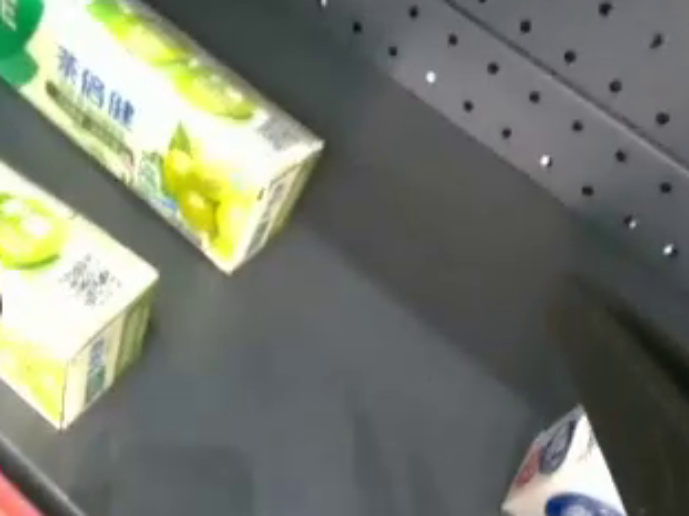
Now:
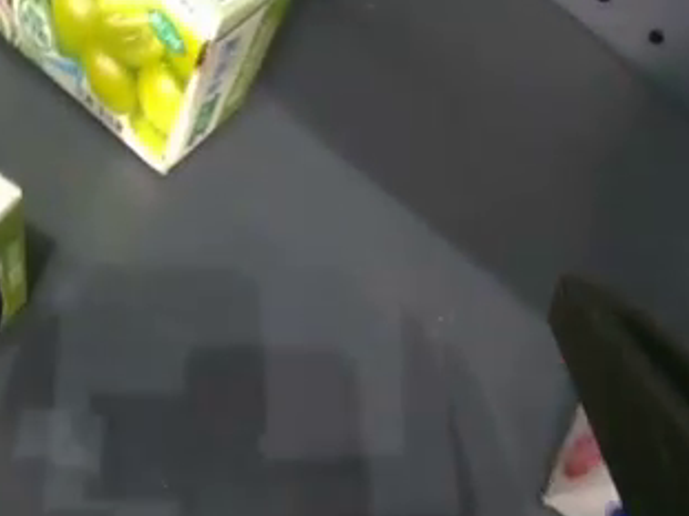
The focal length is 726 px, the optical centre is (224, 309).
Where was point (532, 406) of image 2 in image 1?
[493, 446]
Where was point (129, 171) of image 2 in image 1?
[207, 273]
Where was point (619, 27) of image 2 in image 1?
[560, 183]
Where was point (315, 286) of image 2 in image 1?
[332, 354]
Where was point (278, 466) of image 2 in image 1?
[305, 471]
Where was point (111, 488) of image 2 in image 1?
[192, 476]
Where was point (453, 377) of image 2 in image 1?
[432, 422]
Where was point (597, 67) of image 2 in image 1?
[545, 211]
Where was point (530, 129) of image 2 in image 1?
[492, 253]
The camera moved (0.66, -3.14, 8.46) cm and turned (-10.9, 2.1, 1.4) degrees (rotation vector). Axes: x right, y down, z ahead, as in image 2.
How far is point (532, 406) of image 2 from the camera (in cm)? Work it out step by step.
In image 1: (493, 446)
Lens distortion: small
Corrected for the turn = (493, 446) rotated by (10.9, -2.1, -1.4) degrees = (460, 299)
Shift in y = 299 - 406 = -107 px
Pixels from centre = 299 - 309 = -10 px
Depth = (focal length * move down - pixels from centre * move ahead) / shift = (726 * (-3.14) - (-10) * 8.46) / (-107) = (-2279.64 - (-84.6)) / (-107) = -2195.04 / (-107) = 20.5 cm
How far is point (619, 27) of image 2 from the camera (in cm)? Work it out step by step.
In image 1: (560, 183)
Lens distortion: small
Corrected for the turn = (560, 183) rotated by (10.9, -2.1, -1.4) degrees = (540, 29)
Shift in x = 540 - 619 = -79 px
Pixels from centre = 540 - 224 = 316 px
Depth = (focal length * move right - pixels from centre * move ahead) / shift = (726 * 0.66 - 316 * 8.46) / (-79) = (479.16 - 2673.36) / (-79) = -2194.2 / (-79) = 27.8 cm
